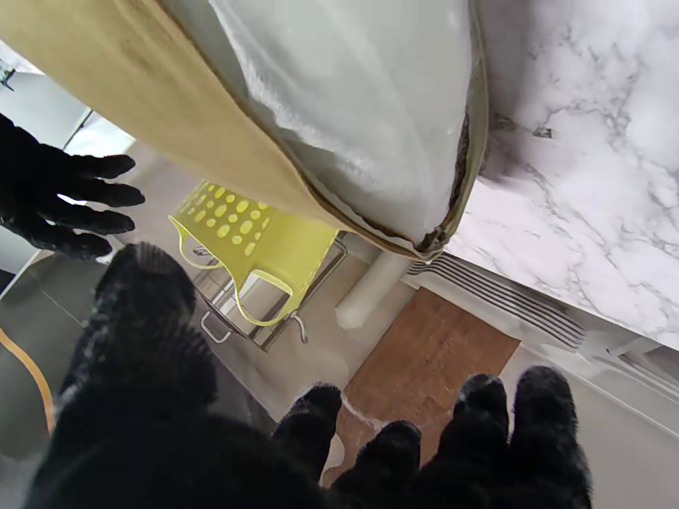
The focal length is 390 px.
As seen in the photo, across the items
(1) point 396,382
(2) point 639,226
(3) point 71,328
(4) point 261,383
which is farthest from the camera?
(3) point 71,328

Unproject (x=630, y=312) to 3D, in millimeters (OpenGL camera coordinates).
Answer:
(278, -56, -359)

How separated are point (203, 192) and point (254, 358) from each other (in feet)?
0.98

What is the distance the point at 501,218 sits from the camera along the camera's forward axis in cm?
35.8

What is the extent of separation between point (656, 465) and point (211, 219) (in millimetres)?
551

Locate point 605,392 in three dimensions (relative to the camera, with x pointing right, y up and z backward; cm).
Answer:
(30.3, -15.8, -42.5)

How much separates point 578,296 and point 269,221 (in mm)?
349

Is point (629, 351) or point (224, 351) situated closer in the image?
point (629, 351)

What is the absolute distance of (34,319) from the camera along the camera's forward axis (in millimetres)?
899

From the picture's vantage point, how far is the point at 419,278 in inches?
22.90

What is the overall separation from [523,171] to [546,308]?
0.874 feet

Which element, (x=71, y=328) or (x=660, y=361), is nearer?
(x=660, y=361)

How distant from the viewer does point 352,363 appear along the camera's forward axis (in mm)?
570

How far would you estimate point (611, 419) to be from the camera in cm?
41.3

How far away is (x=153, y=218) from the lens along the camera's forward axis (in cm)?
92.6

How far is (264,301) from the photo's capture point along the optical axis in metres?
0.70

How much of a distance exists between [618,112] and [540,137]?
0.163 ft

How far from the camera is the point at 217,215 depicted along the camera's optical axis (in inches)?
18.19

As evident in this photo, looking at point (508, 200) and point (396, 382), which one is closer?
point (508, 200)

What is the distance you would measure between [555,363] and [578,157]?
0.31 m

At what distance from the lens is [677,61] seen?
0.15m

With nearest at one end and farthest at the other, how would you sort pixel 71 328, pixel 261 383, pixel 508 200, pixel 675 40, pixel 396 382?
pixel 675 40 → pixel 508 200 → pixel 396 382 → pixel 261 383 → pixel 71 328

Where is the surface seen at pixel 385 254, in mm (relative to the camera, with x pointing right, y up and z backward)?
(74, 0, -625)
